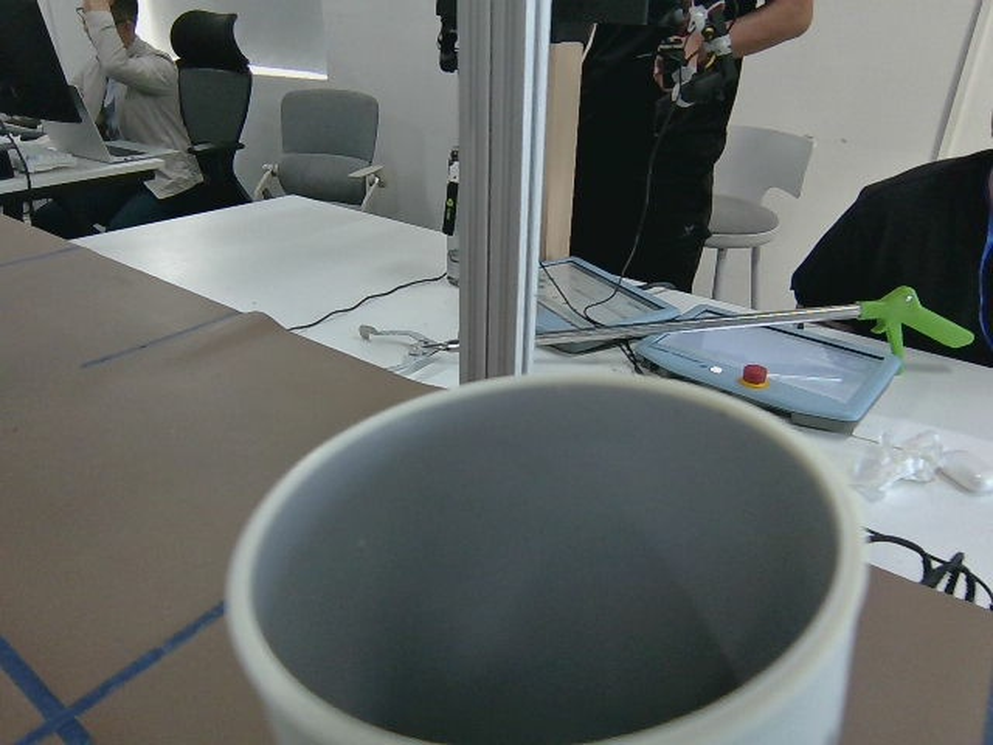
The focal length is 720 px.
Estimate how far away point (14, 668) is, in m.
0.392
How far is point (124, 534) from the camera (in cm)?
49.5
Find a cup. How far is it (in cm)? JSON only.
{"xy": [532, 559], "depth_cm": 13.7}
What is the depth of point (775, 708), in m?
0.076
